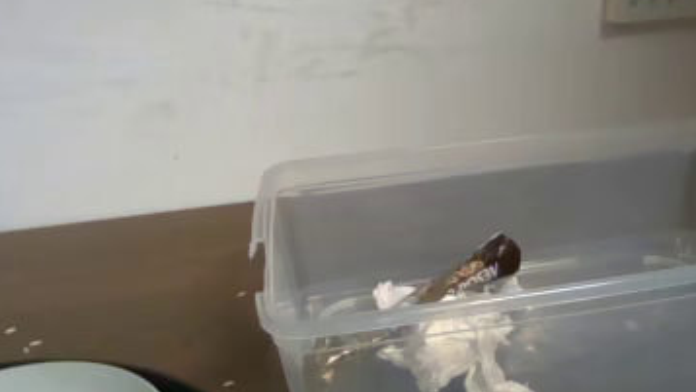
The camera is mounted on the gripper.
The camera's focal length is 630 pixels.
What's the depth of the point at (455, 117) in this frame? Maybe 24.4 inches.
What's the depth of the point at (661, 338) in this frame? Maybe 11.4 inches.
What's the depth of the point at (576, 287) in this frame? Maybe 10.0 inches.
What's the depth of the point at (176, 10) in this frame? Maybe 22.1 inches.
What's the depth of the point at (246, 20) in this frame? Maybe 22.4 inches.
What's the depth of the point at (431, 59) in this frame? Maybe 23.4 inches.
